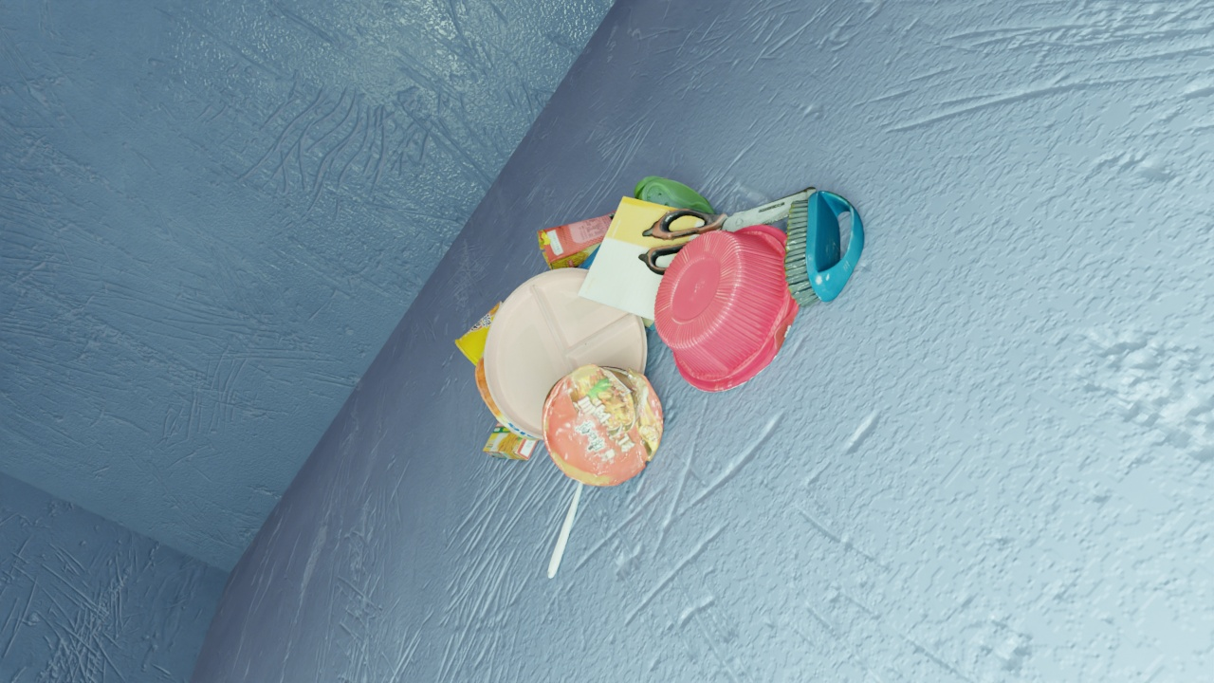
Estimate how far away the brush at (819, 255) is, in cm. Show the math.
Opposite edges: (824, 190), (824, 302)
Real span parallel to the image plane ≈ 10.9 cm
Span in pixels = 302 - 190 = 112 px
Focal length ≈ 870 px
Distance from the camera = focal length · real span / span in pixels = 870 · 10.9 / 112 = 84.7 cm
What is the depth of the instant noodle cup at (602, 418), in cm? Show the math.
Opposite edges: (542, 425), (663, 425)
Real span parallel to the image plane ≈ 14.1 cm
Span in pixels = 663 - 542 = 121 px
Distance from the camera = focal length · real span / span in pixels = 870 · 14.1 / 121 = 101.4 cm
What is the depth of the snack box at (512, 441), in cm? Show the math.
Opposite edges: (488, 437), (531, 457)
Real span parallel to the image plane ≈ 7.4 cm
Span in pixels = √((531 - 488)² + (457 - 437)²) = 47 px
Distance from the camera = focal length · real span / span in pixels = 870 · 7.4 / 47 = 137.0 cm
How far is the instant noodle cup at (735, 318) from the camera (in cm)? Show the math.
Opposite edges: (726, 230), (726, 390)
Real span parallel to the image plane ≈ 17.0 cm
Span in pixels = 390 - 230 = 160 px
Distance from the camera = focal length · real span / span in pixels = 870 · 17.0 / 160 = 92.4 cm
